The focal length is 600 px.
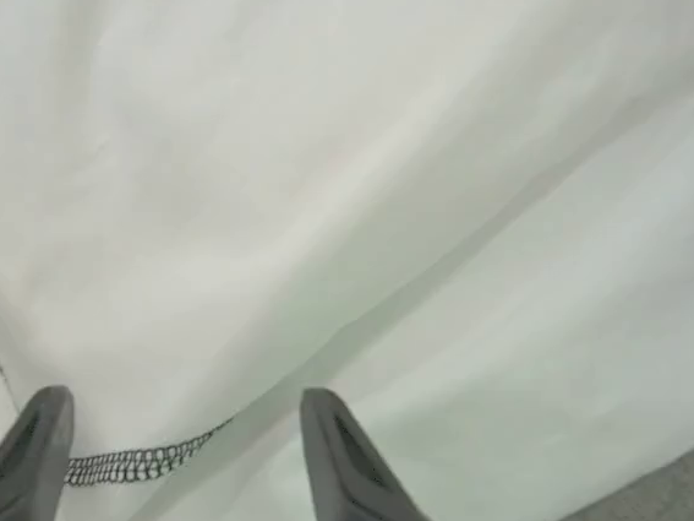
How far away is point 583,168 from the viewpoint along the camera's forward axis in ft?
0.555

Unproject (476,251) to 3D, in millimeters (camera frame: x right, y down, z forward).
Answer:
(31, -1, 165)

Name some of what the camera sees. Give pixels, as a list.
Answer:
- stitching (135, 462)

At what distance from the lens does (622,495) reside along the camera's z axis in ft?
0.501

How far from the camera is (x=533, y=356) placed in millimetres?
157

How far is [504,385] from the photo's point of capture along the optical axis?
153 mm

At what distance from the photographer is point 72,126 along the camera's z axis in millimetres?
174

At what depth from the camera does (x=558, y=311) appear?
0.525 feet

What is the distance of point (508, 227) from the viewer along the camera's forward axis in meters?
0.167

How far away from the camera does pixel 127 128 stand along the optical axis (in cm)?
17.4
